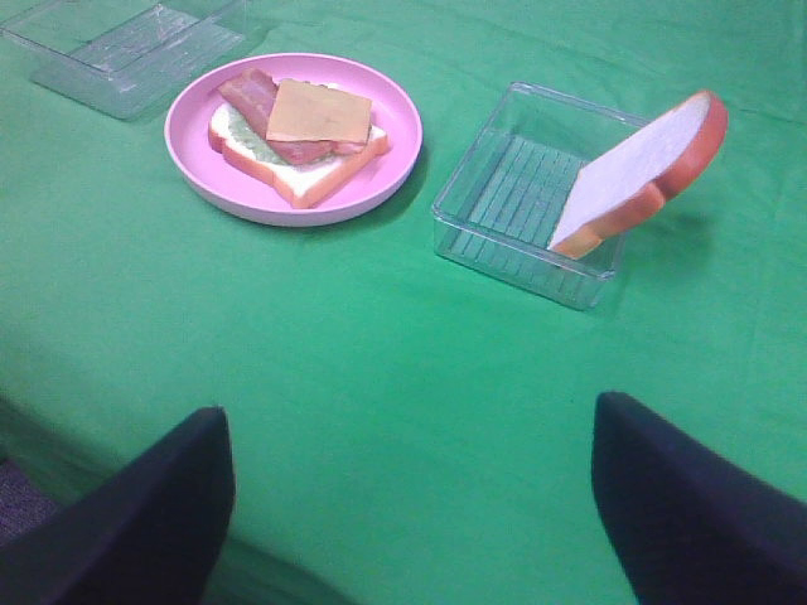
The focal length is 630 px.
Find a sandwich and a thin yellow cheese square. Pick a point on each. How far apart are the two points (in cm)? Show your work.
Sandwich: pixel (300, 138), depth ≈ 49.7 cm
Thin yellow cheese square: pixel (309, 112), depth ≈ 51.9 cm
Gap across the image ≈ 2.6 cm
Depth gap = 51.9 − 49.7 = 2.2 cm
Total distance = √(gap across the image² + depth gap²) = √(2.6² + 2.2²) = 3.4 cm
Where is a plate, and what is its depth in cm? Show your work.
Position in the image: (240, 194)
Edge pixels: (165, 139), (421, 139)
Span in the image = 421 − 165 = 256 px
Real span ≈ 20.1 cm
Depth = focal length × real span / span in the image = 630 × 20.1 / 256 = 49.5 cm
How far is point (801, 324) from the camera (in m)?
0.46
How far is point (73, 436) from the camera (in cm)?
37.5
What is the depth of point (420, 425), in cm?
38.4
